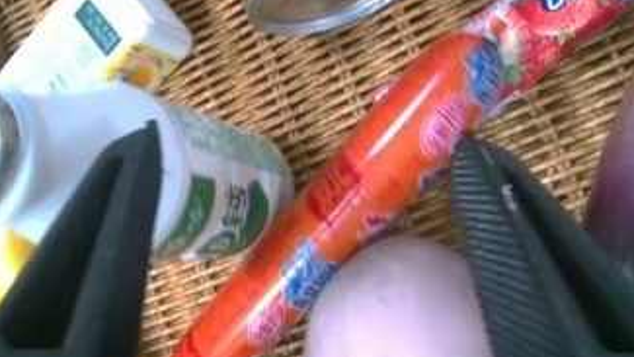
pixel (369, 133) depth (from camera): 20.5cm
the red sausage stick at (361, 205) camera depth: 20.3cm
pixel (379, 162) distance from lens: 20.2cm
